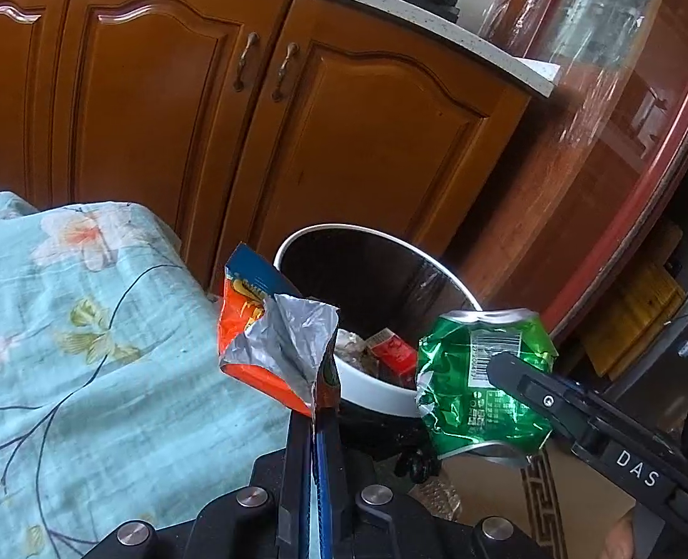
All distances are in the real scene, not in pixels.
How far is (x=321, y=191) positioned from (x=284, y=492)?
0.712 meters

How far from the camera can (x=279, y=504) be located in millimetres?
75

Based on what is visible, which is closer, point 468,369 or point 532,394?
point 532,394

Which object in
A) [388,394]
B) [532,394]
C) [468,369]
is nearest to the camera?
[532,394]

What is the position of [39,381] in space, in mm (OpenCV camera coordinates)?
(-176, 55, 166)

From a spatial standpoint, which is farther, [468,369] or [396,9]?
[396,9]

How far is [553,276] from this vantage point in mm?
660

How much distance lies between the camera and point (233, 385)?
0.220 m

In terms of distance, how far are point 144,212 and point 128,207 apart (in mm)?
19

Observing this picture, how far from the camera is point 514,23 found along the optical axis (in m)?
0.897

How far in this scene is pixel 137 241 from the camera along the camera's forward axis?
0.954ft

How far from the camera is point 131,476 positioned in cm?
15.3

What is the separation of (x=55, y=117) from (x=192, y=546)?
93.9 centimetres

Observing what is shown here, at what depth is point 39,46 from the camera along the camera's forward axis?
52.5cm

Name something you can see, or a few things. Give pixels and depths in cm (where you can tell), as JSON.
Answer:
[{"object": "glass-fronted cabinet", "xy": [637, 80]}, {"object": "trash bin", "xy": [431, 275], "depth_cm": 39.9}]

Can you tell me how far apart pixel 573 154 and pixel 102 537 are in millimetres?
804

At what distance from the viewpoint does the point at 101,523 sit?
12.7 centimetres

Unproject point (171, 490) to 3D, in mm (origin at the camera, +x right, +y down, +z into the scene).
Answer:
(-85, 103, 156)
